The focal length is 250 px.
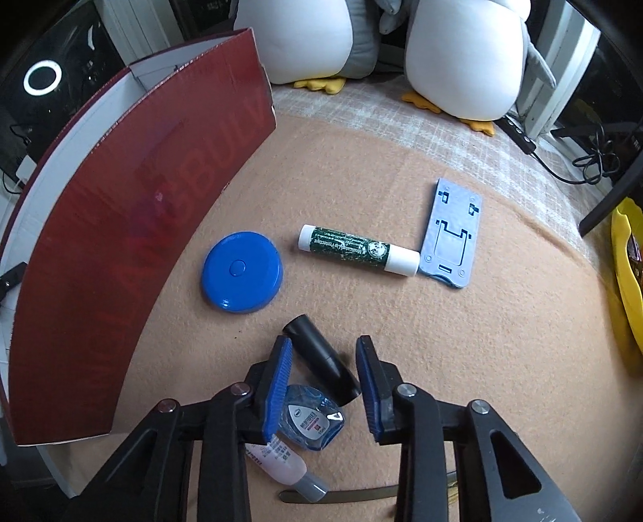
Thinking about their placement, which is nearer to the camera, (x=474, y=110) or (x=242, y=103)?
(x=242, y=103)

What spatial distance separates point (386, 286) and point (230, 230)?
110 millimetres

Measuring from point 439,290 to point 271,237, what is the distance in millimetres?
112

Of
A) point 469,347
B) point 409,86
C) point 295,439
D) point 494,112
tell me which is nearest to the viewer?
point 295,439

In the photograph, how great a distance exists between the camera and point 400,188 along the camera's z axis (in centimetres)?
16.5

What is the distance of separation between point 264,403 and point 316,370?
0.055 metres

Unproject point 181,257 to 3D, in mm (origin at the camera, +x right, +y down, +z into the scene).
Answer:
(-102, -15, 157)

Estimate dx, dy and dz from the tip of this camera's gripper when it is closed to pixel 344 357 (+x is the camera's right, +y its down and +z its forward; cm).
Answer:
(1.1, 0.7, 0.4)

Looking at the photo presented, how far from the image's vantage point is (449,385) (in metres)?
0.124

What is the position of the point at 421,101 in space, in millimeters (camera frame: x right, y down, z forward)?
(103, -185, 195)

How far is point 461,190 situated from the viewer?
154mm

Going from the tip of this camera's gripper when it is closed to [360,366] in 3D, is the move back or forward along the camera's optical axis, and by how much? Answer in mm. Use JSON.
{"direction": "back", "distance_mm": 27}

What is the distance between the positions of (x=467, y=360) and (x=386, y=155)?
0.523 ft

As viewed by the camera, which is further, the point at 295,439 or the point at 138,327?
the point at 138,327

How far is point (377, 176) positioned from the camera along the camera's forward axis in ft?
0.555

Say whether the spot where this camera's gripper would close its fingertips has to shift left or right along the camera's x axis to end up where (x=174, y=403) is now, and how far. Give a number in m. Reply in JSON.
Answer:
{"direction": "left", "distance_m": 0.051}

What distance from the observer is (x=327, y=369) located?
121mm

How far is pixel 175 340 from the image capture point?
0.140m

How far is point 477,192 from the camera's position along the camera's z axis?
0.161 meters

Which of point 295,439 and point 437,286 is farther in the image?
point 437,286

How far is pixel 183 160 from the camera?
120mm

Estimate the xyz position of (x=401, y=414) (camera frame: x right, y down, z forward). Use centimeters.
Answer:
(2.5, 4.3, 6.7)

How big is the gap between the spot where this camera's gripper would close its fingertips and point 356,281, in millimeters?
43

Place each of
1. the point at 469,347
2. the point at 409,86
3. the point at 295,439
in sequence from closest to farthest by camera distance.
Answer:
the point at 295,439 → the point at 469,347 → the point at 409,86

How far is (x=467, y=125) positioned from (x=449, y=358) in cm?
23.4

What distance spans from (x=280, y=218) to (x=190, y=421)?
0.438 feet

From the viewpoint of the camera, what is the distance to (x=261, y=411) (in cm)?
6.7
